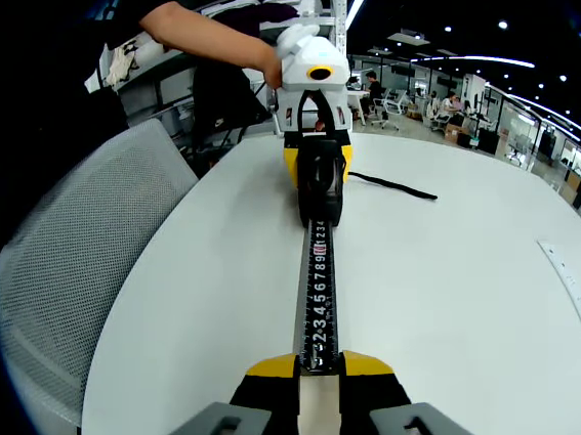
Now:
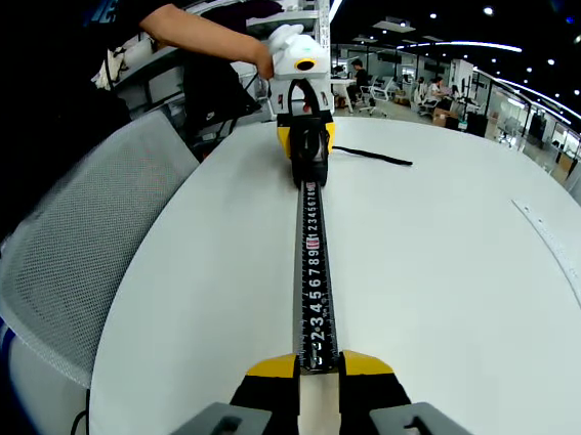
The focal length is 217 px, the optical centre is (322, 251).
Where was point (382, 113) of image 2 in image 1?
[395, 126]
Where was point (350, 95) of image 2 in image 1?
[363, 107]
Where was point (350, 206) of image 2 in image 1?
[367, 253]
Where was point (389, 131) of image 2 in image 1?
[408, 152]
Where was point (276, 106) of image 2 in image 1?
[283, 122]
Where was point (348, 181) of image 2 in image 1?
[365, 218]
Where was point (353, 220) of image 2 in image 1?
[369, 274]
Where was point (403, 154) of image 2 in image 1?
[424, 182]
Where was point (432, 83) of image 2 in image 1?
[445, 98]
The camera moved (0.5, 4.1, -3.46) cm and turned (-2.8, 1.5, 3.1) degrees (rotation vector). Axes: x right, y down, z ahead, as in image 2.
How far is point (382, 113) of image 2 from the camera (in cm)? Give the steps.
Same point in image 1: (395, 126)
Lens distortion: too large to triangulate
Estimated depth ≈ 366.2 cm
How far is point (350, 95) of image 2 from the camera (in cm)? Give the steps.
Same point in image 1: (363, 107)
Lens distortion: too large to triangulate
Estimated depth ≈ 366.3 cm
